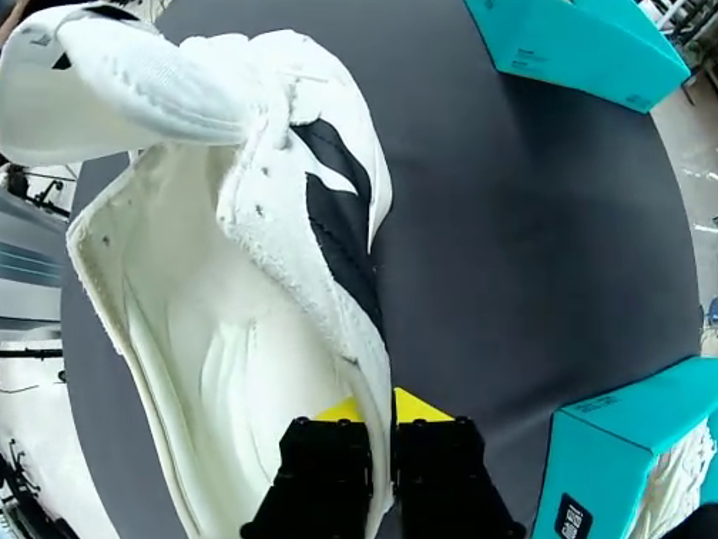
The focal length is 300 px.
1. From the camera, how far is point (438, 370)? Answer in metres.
0.244 metres.
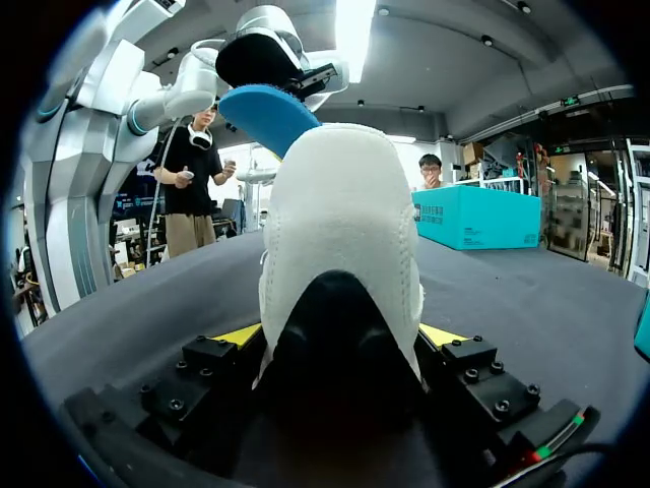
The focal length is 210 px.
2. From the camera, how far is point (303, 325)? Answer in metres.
0.070 metres.
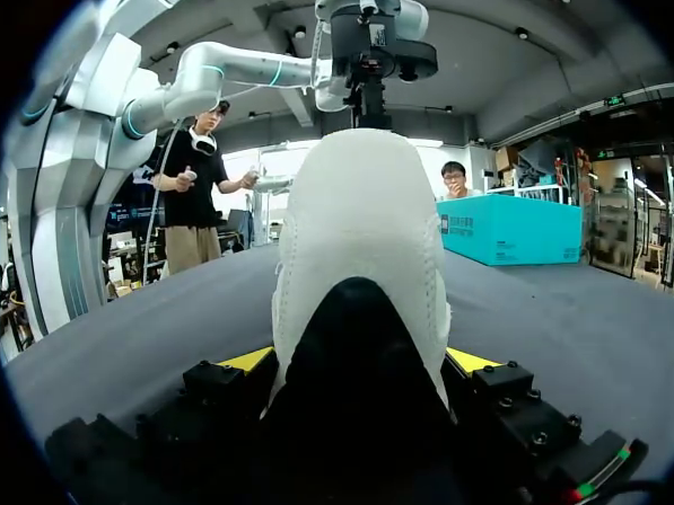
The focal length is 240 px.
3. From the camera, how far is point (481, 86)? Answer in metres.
2.875 metres.
